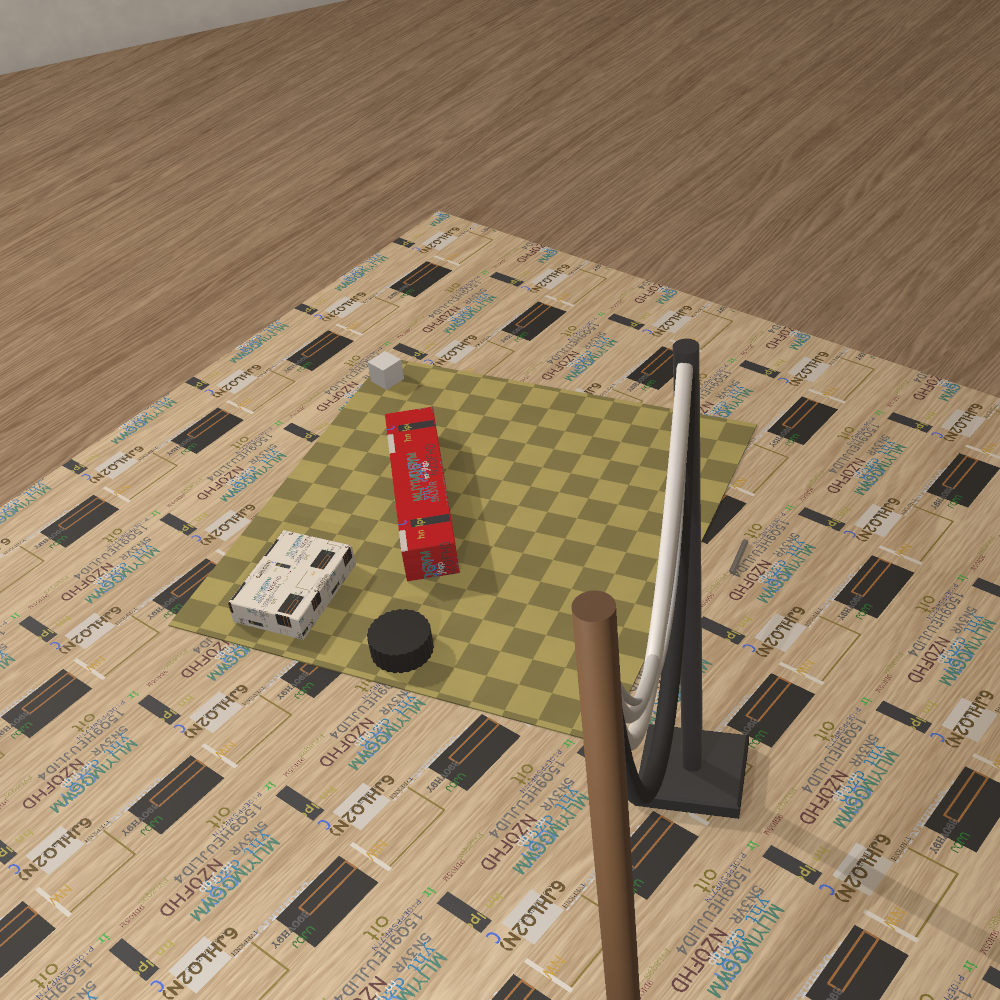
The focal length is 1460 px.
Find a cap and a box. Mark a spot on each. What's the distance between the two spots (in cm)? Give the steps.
Cap: at (400, 641), depth ~ 116.5 cm
Box: at (421, 495), depth ~ 127.7 cm
Offset in the image plane ~ 11.7 cm
Depth offset = 127.7 - 116.5 = 11.2 cm
Total distance = sqrt(offset in the image plane**2 + depth offset**2) = sqrt(11.7**2 + 11.2**2) = 16.2 cm
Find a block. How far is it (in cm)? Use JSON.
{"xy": [385, 370], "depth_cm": 145.0}
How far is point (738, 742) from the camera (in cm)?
106.5
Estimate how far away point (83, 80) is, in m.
3.751
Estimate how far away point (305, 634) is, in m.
1.207
